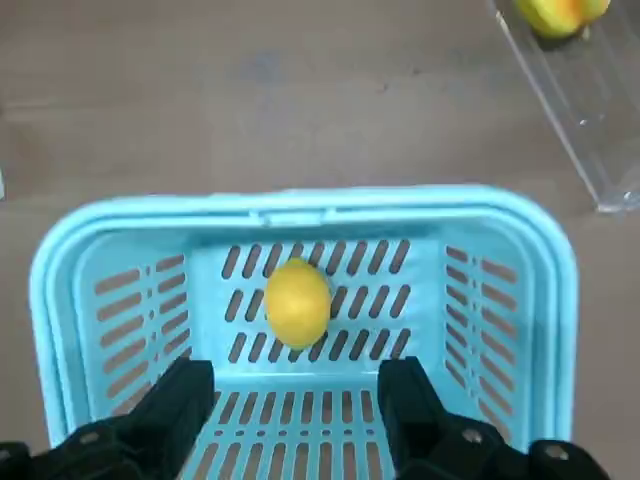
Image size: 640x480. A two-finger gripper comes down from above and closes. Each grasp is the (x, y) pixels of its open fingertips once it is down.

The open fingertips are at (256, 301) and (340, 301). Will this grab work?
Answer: No

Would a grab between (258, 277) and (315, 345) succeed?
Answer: Yes

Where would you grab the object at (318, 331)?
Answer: [[265, 269], [329, 333]]

